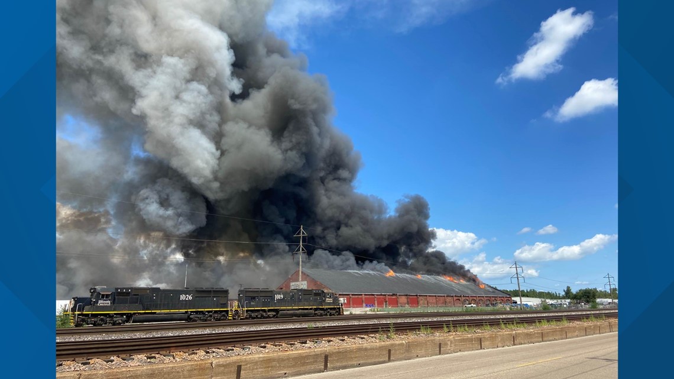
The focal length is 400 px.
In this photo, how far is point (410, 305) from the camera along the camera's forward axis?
60531mm

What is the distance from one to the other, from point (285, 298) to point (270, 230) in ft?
89.4

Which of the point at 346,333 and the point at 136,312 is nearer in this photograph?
the point at 346,333

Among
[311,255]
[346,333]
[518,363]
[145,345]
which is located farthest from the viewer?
[311,255]

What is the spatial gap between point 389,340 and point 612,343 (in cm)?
982

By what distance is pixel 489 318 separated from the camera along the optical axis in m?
30.6

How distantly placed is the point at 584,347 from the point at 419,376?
10.4m

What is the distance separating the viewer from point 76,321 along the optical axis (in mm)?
26172

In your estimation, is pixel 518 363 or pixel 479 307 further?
pixel 479 307

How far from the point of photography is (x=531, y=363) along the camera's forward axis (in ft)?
38.0

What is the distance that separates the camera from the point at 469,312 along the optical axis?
44688 mm

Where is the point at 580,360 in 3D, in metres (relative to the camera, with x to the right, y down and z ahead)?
(7.51, 5.28, 12.35)

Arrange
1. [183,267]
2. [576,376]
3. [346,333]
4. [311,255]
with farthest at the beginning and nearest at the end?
[311,255] → [183,267] → [346,333] → [576,376]

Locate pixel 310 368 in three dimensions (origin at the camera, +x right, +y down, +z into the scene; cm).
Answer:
(-70, 475, 1067)

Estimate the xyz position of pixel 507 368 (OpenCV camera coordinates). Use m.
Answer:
(4.62, 4.83, 10.86)

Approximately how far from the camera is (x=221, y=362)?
9320 millimetres

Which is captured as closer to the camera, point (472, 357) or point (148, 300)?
point (472, 357)

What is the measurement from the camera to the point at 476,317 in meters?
32.0

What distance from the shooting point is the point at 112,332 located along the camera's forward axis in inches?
805

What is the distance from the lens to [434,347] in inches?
549

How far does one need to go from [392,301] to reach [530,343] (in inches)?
1606

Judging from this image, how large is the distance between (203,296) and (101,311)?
724cm

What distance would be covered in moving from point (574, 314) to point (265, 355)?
41544 mm
